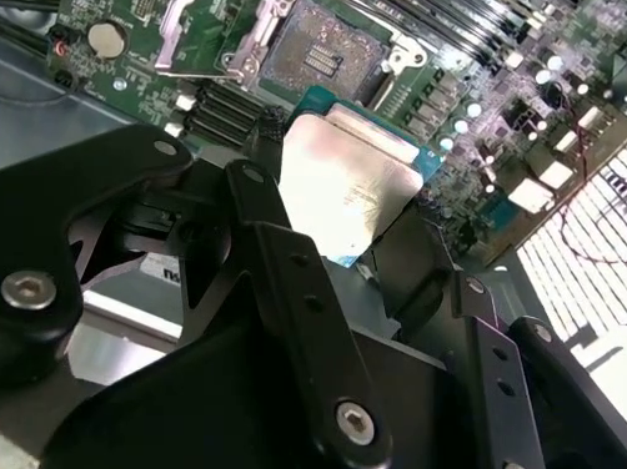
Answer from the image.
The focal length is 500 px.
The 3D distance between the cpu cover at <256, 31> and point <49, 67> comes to thirteen centimetres.
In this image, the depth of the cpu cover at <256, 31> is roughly twenty-seven centimetres.
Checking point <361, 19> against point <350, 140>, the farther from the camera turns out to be point <361, 19>.
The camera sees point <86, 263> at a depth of nine centimetres.
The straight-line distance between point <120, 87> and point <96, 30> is four centimetres.
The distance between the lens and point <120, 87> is twenty-nine centimetres.
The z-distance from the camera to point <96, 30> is twenty-seven centimetres.
